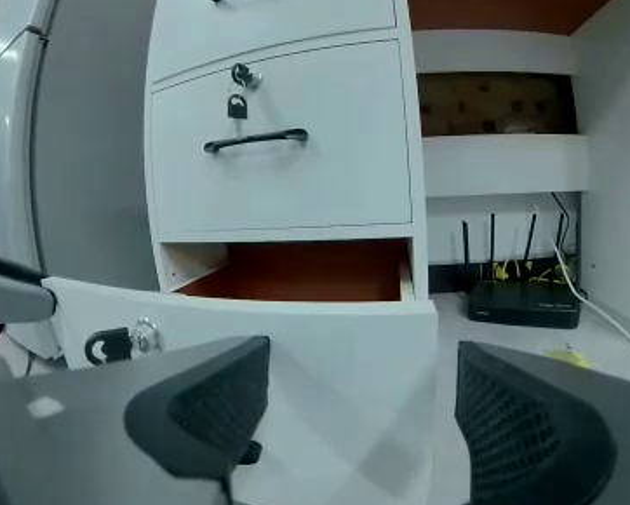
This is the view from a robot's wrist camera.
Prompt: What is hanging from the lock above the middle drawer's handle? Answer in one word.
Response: Key

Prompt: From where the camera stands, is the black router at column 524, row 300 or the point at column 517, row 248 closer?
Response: black router at column 524, row 300

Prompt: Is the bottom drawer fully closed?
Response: No, the bottom drawer is pulled open.

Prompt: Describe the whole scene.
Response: A white cabinet with dark handles fills the middle of the view, and its lowest visible drawer is open, showing a reddish-brown interior. To the right are white shelves and a black device with upright antennas and cables. Two gripper fingers with dark, textured pads reach in from the bottom of the photo.

